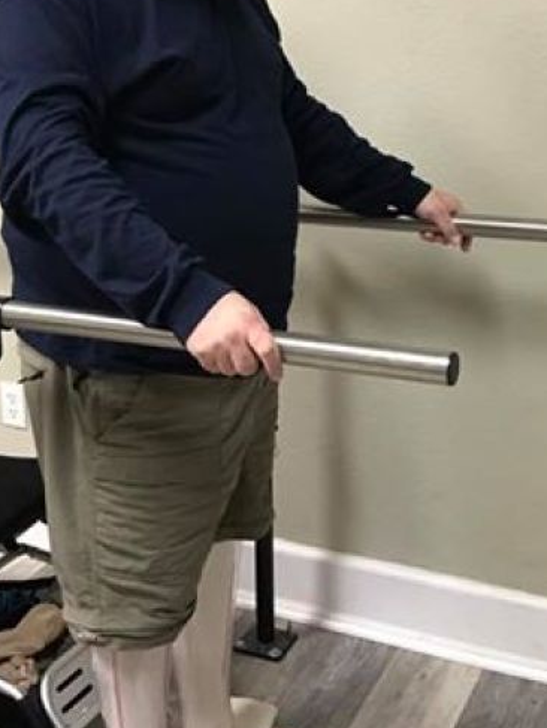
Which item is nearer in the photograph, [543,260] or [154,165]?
[154,165]

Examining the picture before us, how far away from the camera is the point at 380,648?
2264 millimetres

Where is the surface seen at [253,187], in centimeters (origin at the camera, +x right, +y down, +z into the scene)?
(-3, -22, 148)

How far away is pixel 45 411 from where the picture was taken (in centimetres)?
158

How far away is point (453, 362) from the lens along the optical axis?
1158 millimetres

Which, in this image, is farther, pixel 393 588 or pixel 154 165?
pixel 393 588

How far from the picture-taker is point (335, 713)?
2089 mm

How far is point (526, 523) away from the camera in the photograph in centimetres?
212

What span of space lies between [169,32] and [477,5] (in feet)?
2.20

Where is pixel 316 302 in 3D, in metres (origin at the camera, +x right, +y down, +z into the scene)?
(0.08, -0.11, 2.15)

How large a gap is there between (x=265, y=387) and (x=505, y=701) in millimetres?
794

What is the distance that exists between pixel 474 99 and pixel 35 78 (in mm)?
878

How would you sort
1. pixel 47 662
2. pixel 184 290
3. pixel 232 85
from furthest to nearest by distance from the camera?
pixel 47 662, pixel 232 85, pixel 184 290

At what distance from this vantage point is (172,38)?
4.56 ft

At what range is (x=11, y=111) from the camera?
1.27m

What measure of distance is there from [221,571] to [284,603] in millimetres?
585

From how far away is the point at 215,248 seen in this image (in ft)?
4.80

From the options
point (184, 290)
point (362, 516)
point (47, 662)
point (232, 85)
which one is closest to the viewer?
point (184, 290)

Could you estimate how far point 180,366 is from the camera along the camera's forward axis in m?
1.48

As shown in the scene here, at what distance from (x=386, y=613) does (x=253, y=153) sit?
1.11 m

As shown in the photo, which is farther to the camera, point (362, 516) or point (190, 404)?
point (362, 516)

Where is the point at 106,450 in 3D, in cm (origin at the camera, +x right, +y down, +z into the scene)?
(-21, 11, 152)

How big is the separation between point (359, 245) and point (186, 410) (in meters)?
0.67
